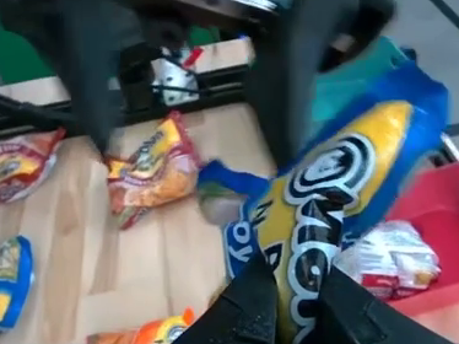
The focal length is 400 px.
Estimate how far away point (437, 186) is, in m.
0.440
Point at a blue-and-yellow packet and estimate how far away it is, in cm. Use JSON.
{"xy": [311, 209], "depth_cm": 9.4}
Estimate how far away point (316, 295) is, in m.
0.079
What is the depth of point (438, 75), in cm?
206.9
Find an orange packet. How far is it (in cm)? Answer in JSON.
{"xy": [152, 178], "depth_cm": 50.2}
